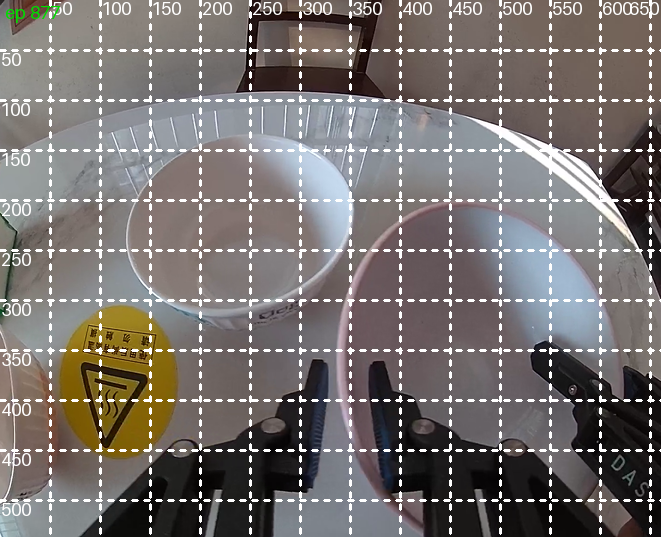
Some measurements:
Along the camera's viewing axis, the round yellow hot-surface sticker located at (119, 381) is 138 mm out.
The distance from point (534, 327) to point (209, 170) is 216 mm.
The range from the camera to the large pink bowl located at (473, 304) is 155 mm.
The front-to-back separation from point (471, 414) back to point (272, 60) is 569 mm.
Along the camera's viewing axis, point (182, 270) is 168 mm out.
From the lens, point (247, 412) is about 143 mm away.
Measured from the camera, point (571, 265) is 122 mm away.
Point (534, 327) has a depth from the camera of 144 mm.
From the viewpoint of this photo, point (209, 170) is 163 mm away.
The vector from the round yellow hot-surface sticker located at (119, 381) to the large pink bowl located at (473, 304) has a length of 218 mm.
